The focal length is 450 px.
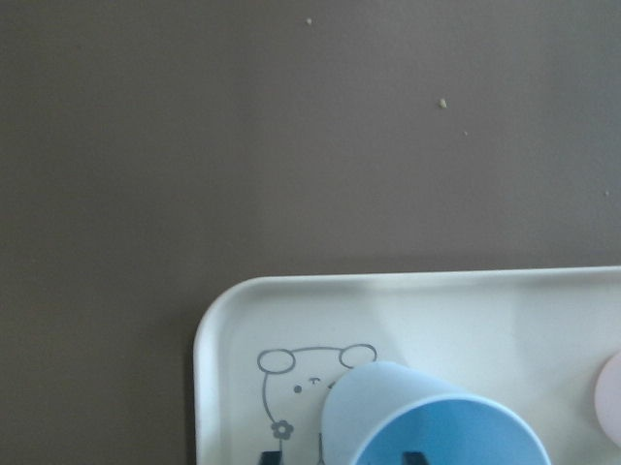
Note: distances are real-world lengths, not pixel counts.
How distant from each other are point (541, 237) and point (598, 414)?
0.103m

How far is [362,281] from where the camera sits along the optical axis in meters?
0.227

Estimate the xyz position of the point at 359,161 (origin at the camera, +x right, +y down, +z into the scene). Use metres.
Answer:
(0.025, -0.038, 0.232)

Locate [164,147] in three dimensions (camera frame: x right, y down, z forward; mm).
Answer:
(-70, -42, 217)

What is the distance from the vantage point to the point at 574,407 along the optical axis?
0.803 feet

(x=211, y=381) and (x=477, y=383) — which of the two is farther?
(x=477, y=383)

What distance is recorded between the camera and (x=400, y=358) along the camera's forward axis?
0.231 m

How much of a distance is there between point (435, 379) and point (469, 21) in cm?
18.9

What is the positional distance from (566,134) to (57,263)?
270mm

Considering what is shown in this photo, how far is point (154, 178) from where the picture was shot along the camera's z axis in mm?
216

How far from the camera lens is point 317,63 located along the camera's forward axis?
0.229 metres

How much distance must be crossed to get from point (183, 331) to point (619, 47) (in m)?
0.284

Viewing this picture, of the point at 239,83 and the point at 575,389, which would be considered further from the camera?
the point at 575,389

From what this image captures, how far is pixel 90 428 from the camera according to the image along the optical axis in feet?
0.688

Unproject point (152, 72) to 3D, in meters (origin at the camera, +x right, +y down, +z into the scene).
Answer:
(-0.076, -0.079, 0.217)

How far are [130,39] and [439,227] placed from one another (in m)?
0.179

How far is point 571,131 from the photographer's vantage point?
24.9 cm

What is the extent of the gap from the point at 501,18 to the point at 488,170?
0.083 metres

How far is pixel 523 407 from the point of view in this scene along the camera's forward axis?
240mm

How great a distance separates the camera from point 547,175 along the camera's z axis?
0.808 feet
